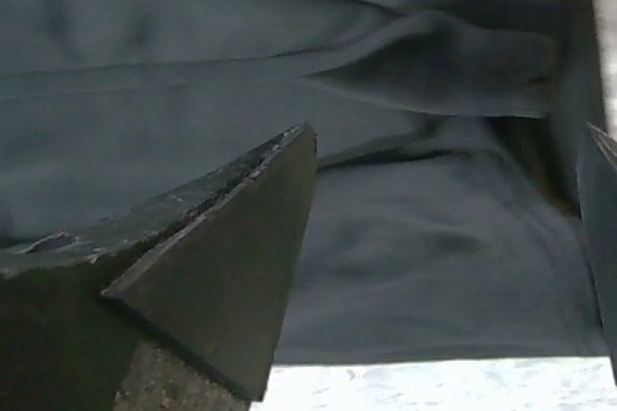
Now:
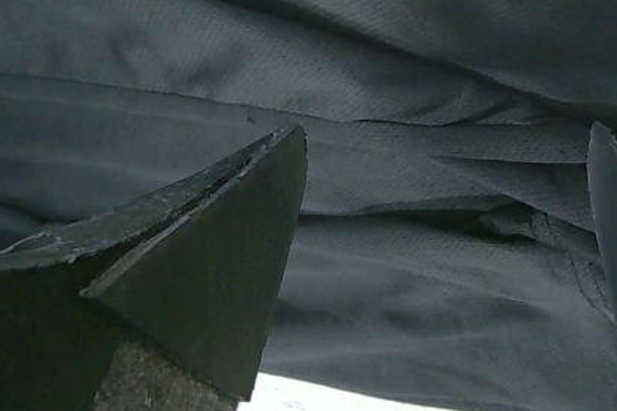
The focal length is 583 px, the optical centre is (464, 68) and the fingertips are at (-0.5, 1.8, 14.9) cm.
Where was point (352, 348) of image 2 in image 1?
[311, 311]
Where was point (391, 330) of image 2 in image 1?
[342, 285]
